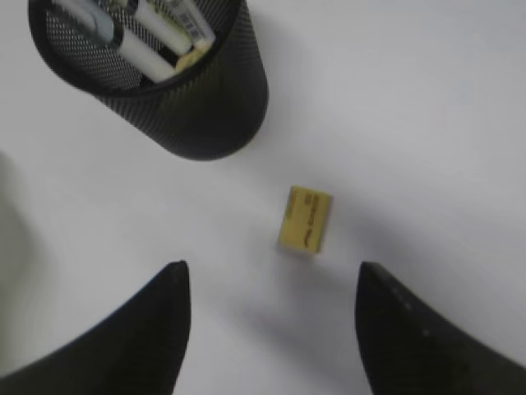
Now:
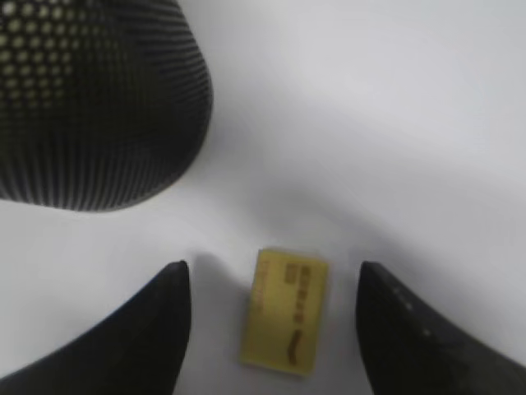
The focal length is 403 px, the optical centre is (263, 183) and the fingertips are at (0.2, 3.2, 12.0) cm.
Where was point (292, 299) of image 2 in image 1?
[308, 212]
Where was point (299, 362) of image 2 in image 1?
[310, 246]
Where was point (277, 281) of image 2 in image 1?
[300, 202]
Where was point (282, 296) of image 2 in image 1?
[302, 210]
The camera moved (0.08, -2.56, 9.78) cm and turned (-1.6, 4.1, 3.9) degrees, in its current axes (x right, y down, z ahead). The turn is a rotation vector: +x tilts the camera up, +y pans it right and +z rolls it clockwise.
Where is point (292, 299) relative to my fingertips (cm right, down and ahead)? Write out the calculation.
In image 1: (308, 212)
Lens distortion: small
With the camera's turn undone = (308, 212) rotated by (1.6, -4.1, -3.9) degrees = (280, 198)
Shift in y = 198 − 299 = -101 px
Pixels from centre = 198 − 183 = 15 px
Depth = (focal length × move down − pixels from centre × move ahead) / shift = (403 × (-2.56) − 15 × 9.78) / (-101) = (-1031.68 − 146.7) / (-101) = -1178.38 / (-101) = 11.7 cm
Right of the camera = (x − centre x) × depth / focal length = (292 − 263) × 11.7 / 403 = 0.8 cm
Down from the camera = (y − centre y) × depth / focal length = (299 − 183) × 11.7 / 403 = 3.4 cm
Offset = (right, down, depth) − fingertips = (0.8, 3.4, 11.7) − (0.2, 3.2, 12.0) = (0.6, 0.2, -0.3) cm
Between the fingers? yes
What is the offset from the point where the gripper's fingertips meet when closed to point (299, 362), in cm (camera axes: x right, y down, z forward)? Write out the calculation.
In image 1: (310, 246)
Lens distortion: small
With the camera's turn undone = (310, 246) rotated by (1.6, -4.1, -3.9) degrees = (285, 232)
Shift in y = 232 − 362 = -130 px
Pixels from centre = 232 − 183 = 49 px
Depth = (focal length × move down − pixels from centre × move ahead) / shift = (403 × (-2.56) − 49 × 9.78) / (-130) = (-1031.68 − 479.22) / (-130) = -1510.9 / (-130) = 11.6 cm
Right of the camera = (x − centre x) × depth / focal length = (299 − 263) × 11.6 / 403 = 1.0 cm
Down from the camera = (y − centre y) × depth / focal length = (362 − 183) × 11.6 / 403 = 5.2 cm
Offset = (right, down, depth) − fingertips = (1.0, 5.2, 11.6) − (0.2, 3.2, 12.0) = (0.8, 2.0, -0.4) cm
Between the fingers? maybe
